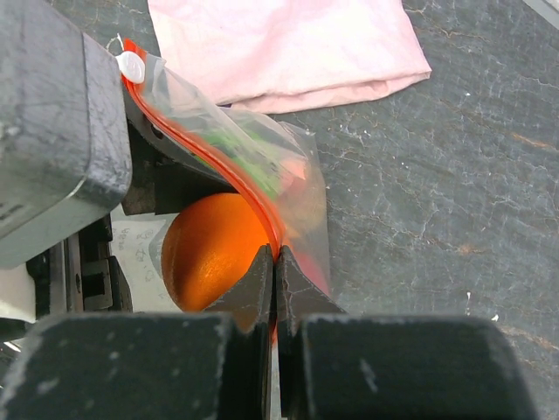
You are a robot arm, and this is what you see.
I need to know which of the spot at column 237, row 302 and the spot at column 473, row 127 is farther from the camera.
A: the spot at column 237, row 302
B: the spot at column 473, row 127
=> B
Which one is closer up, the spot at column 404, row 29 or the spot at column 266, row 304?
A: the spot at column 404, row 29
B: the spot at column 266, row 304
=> B
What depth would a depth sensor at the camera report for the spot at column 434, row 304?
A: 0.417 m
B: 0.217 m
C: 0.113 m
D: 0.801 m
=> A
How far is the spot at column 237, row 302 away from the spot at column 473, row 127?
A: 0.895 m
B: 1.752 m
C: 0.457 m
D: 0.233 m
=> C
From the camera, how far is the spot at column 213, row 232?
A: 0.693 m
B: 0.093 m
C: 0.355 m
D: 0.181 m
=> D
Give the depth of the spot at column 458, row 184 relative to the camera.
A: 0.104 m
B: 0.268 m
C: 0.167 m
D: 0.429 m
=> D
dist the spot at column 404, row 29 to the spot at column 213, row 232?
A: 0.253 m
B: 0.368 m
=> B
